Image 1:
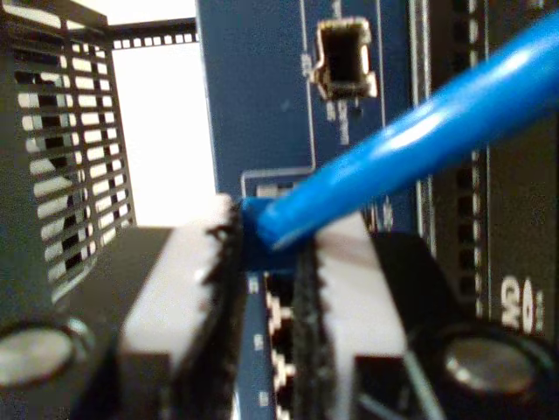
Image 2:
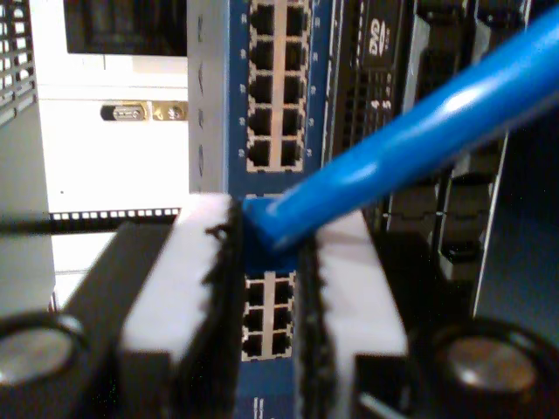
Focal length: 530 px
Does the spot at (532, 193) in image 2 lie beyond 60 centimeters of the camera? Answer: No
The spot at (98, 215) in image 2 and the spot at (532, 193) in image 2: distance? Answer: Around 77.8 centimeters
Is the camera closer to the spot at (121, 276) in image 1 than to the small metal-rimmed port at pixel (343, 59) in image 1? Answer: Yes
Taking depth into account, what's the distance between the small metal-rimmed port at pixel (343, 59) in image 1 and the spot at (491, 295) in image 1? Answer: Around 5.7 centimeters
